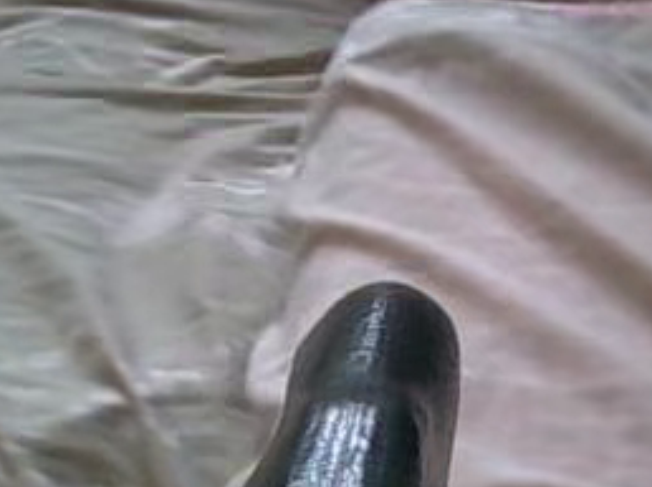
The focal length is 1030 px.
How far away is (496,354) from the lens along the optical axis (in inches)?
15.12

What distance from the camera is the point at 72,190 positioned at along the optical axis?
63.8cm

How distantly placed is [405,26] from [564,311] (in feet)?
0.802

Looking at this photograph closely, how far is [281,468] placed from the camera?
71 mm

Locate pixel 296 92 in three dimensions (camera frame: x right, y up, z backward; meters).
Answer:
(-0.017, 0.104, -0.724)

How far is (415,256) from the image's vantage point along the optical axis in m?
0.439

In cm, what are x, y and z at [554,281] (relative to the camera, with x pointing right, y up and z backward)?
(9.5, -1.6, -41.2)

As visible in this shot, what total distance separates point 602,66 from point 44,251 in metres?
0.320

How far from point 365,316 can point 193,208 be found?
53.6 centimetres

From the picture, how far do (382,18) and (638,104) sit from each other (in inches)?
6.89

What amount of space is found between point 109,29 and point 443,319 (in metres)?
0.720

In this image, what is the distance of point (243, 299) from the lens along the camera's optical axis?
553 mm

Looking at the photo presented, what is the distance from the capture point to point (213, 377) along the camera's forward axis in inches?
19.89

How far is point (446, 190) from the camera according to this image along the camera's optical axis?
47.2 cm

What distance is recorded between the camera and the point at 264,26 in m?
0.787

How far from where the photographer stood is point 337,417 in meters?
0.074

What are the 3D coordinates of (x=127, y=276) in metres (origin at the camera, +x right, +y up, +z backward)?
(-0.103, -0.019, -0.571)

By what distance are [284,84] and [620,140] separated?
0.311m
